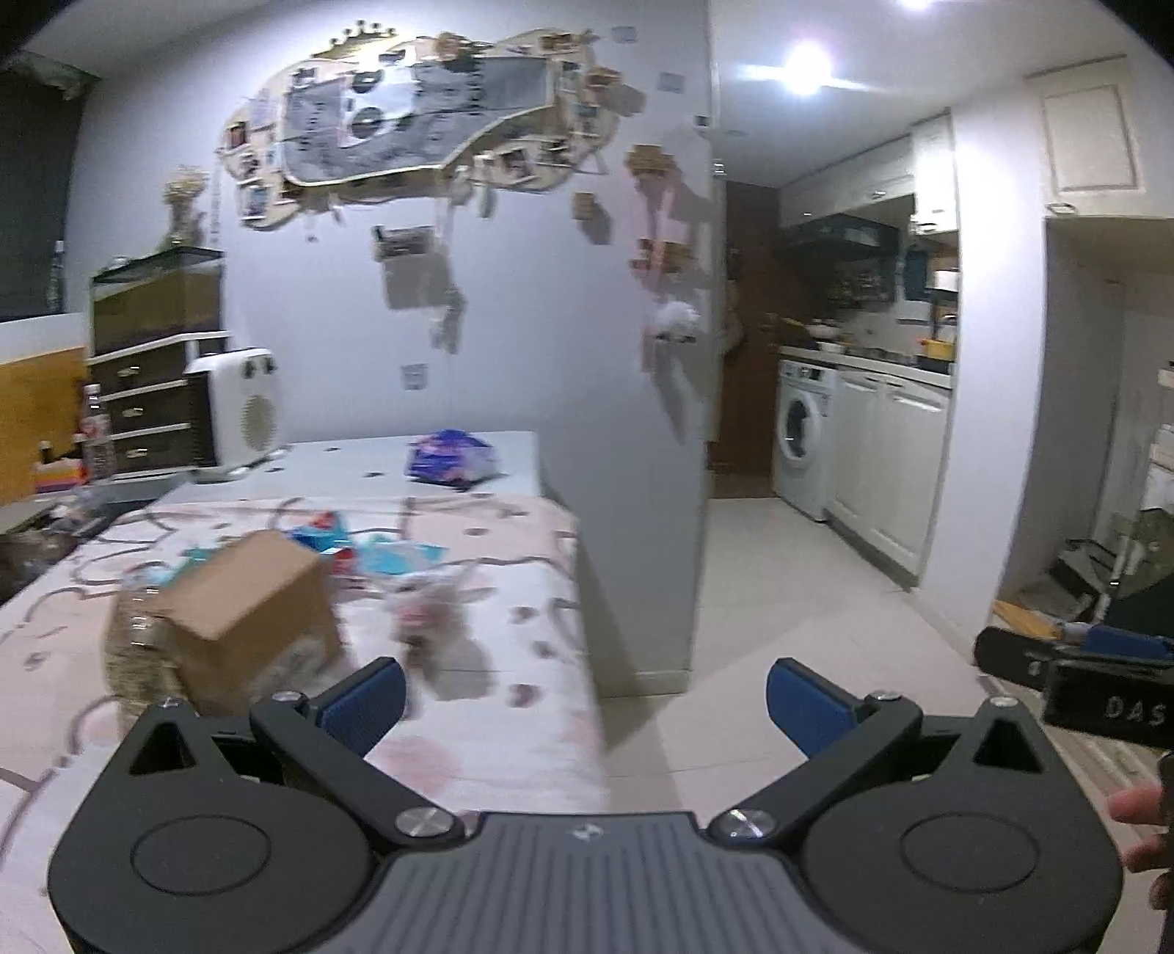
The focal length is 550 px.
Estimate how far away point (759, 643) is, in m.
1.737
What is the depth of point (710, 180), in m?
1.024
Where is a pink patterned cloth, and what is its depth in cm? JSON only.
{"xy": [507, 588], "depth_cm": 48.6}
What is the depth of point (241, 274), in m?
1.002
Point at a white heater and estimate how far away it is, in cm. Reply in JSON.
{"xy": [239, 412], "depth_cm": 85.5}
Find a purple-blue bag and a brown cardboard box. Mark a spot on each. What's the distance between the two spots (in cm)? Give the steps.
Purple-blue bag: pixel (450, 457), depth: about 78.9 cm
Brown cardboard box: pixel (250, 617), depth: about 27.8 cm
Offset across the image: about 16.4 cm
Depth offset = 78.9 - 27.8 = 51.1 cm
Straight-line distance = sqrt(offset across the image^2 + depth offset^2) = sqrt(16.4^2 + 51.1^2) = 53.7 cm
